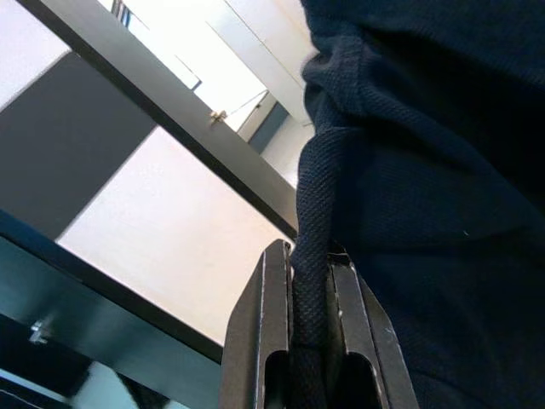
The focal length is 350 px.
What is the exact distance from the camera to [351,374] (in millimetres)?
62

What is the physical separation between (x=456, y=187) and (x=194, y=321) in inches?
29.01

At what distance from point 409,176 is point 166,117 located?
782mm

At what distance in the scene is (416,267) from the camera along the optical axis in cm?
10.1

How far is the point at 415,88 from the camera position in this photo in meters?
0.098

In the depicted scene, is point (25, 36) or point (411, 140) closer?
point (411, 140)

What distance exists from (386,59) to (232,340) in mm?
81

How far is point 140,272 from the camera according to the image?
2.362ft

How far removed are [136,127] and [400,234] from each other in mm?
765

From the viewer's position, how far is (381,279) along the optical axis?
0.338ft

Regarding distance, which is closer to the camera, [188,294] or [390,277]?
[390,277]

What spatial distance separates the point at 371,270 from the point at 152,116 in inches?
30.63

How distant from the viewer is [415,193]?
9.7 centimetres

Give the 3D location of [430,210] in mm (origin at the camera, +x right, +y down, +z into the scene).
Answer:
(45, 2, 97)

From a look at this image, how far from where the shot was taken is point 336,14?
10.5 cm

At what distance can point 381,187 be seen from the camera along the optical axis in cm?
9.9

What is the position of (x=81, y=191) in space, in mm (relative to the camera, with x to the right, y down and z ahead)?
(-386, -24, 698)

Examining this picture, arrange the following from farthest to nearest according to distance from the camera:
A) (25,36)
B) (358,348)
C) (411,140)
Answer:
(25,36)
(411,140)
(358,348)

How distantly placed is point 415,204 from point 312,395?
0.193 feet

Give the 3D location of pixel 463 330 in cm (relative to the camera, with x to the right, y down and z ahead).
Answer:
(5.5, 3.7, 9.8)

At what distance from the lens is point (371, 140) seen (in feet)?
0.316

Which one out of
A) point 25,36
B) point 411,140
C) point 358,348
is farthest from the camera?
point 25,36
